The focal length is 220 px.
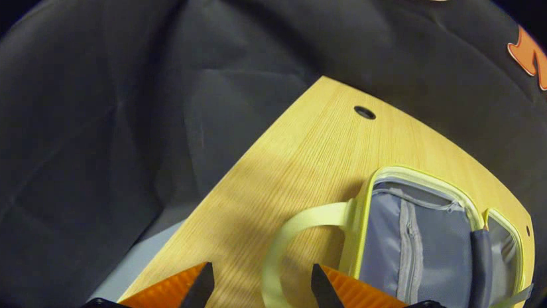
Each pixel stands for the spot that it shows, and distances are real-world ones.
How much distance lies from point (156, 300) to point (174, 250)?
11.4 cm

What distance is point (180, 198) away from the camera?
0.75 m

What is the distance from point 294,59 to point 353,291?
623mm

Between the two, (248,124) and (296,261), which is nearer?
(296,261)

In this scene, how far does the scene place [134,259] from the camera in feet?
2.06

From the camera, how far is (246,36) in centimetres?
50.7

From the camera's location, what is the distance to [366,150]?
0.37m

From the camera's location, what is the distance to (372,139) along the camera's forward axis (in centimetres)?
40.7

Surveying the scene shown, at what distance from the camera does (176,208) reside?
0.75 m

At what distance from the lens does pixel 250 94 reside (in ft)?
2.04

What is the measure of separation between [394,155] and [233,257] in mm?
371

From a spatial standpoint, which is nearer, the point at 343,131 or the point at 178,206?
the point at 343,131

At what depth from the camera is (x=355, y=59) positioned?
49.2cm

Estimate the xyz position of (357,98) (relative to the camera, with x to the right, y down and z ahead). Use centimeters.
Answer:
(23.2, -18.0, 54.0)

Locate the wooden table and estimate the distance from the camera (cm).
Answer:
(305, 155), 32.4 cm

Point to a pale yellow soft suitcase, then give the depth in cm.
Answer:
(424, 241), 20.0 cm

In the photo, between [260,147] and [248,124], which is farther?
[248,124]

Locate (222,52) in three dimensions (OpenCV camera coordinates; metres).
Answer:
(-0.138, -0.330, 0.527)

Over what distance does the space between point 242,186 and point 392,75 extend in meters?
0.51
